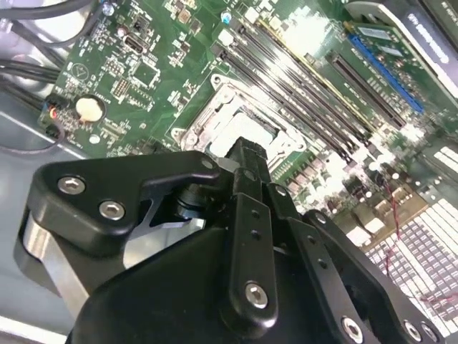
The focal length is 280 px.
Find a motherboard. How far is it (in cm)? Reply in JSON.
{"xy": [326, 86], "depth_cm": 22.7}
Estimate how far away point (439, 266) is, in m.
0.269
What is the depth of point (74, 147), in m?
0.244
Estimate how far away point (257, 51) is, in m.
0.210
